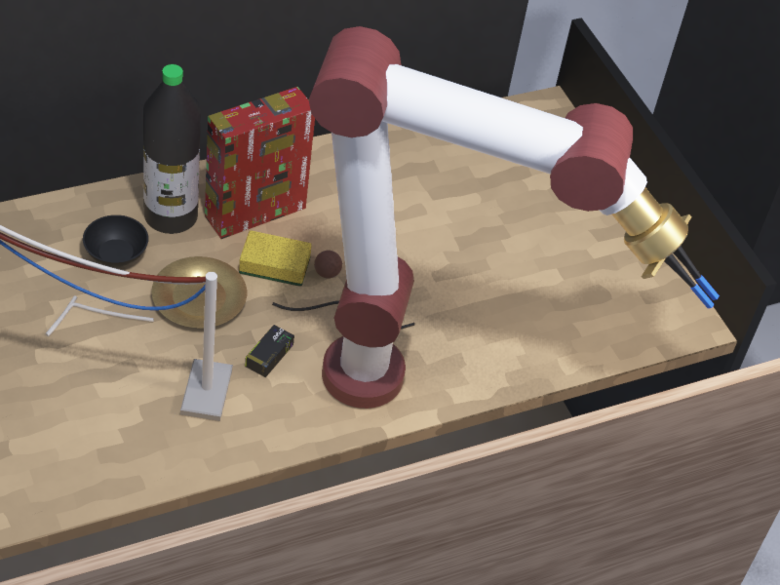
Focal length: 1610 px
The depth of the sponge @ (275, 258) is 2.56 m.
Of the bottle @ (172, 155) and the spot at (170, 514), the one with the larger depth is the spot at (170, 514).
Measured point to point, the bottle @ (172, 155) and the plate @ (194, 310) are 0.24 m apart.
From where the picture was taken, the ball @ (328, 264) is about 2.56 m away.
Depth-wise, of the plate @ (194, 310) and the spot at (119, 161), the nearer is the plate @ (194, 310).
The 3D distance between the sponge @ (275, 258) and the ball @ (328, 264) comes to 0.08 m.
The z-distance from the camera to the spot at (493, 370) is 2.51 m.
Going straight from the spot at (508, 314) to the spot at (170, 514) covers 0.82 m.
